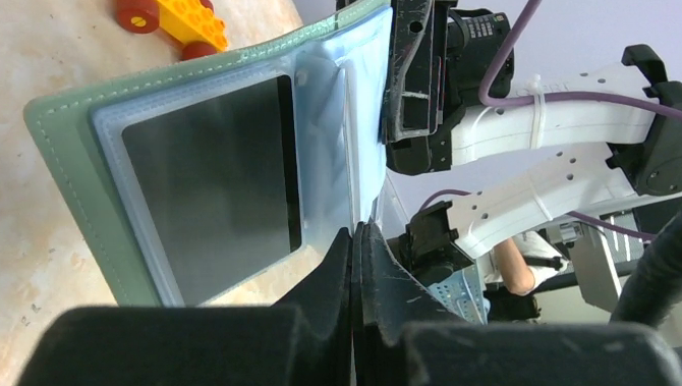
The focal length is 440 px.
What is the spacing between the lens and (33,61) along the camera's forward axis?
0.788ft

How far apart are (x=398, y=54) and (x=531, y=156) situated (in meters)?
0.67

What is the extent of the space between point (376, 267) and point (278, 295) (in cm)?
32.1

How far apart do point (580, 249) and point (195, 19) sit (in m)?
1.19

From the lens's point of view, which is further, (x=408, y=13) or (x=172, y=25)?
(x=172, y=25)

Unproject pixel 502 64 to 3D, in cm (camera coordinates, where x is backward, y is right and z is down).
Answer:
(-33.8, 12.8, -10.1)

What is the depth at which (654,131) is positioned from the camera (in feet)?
1.22

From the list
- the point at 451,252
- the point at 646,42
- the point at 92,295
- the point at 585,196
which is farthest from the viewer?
the point at 646,42

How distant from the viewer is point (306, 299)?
0.09 m

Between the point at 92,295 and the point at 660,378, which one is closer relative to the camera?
the point at 660,378

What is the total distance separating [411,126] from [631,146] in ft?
0.88

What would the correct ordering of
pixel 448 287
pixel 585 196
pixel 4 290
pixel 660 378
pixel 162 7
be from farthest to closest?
pixel 448 287, pixel 585 196, pixel 162 7, pixel 4 290, pixel 660 378

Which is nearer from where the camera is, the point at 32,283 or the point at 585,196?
the point at 32,283

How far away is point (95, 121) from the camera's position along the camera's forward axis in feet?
0.37

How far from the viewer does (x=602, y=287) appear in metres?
1.11

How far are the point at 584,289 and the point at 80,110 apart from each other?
4.473 ft

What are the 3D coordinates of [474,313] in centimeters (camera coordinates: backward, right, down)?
(-91.9, 28.2, 25.2)

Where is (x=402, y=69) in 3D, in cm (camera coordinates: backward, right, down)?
(-23.1, 3.3, -6.6)

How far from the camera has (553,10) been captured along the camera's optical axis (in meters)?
0.66

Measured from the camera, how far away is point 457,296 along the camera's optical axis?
93.1cm

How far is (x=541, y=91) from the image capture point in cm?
38.7

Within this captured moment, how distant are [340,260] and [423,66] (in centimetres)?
19.4

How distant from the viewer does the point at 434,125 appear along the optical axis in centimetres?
28.1
